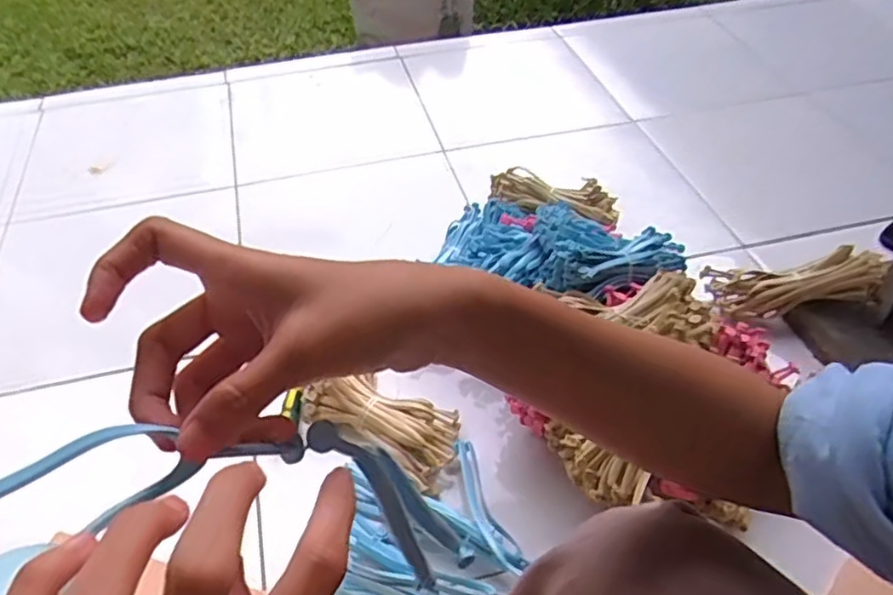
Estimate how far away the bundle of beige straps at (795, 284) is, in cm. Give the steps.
Edges: (705, 289), (892, 260)
True size ≈ 26.3 cm
Size in the image = √((892 - 705)² + (289 - 260)²) = 189 px
Focal length ≈ 670 px
Distance = focal length · true size / size in the image = 670 · 26.3 / 189 = 93.2 cm
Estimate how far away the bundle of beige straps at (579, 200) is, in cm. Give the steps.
Edges: (490, 184), (618, 211)
True size ≈ 21.8 cm
Size in the image = √((618 - 490)² + (211 - 184)²) = 131 px
Distance = focal length · true size / size in the image = 670 · 21.8 / 131 = 111.5 cm
